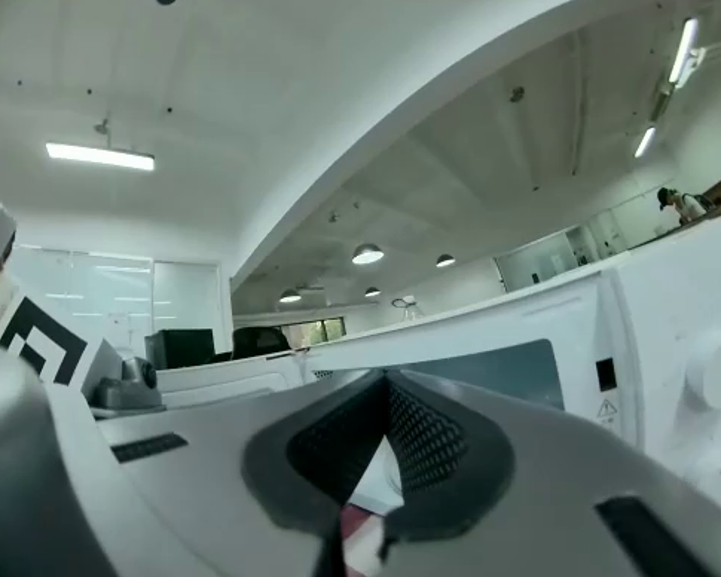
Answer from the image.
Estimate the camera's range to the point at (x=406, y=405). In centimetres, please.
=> 9.4 cm.
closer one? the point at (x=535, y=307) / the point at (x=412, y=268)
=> The point at (x=535, y=307).
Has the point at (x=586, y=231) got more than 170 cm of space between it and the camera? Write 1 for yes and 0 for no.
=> 1
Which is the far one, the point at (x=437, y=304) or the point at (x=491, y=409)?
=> The point at (x=437, y=304).
